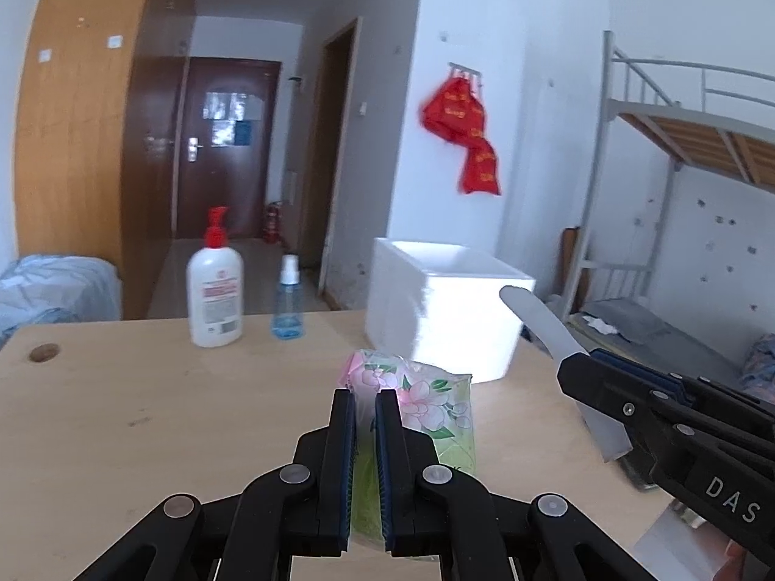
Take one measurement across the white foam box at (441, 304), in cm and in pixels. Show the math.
True size ≈ 23.3 cm
Endpoints: (370, 281), (520, 331)
Size in the image = √((520 - 370)² + (331 - 281)²) = 158 px
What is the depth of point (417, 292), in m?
0.443
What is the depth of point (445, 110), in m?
1.536
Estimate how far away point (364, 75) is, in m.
1.956
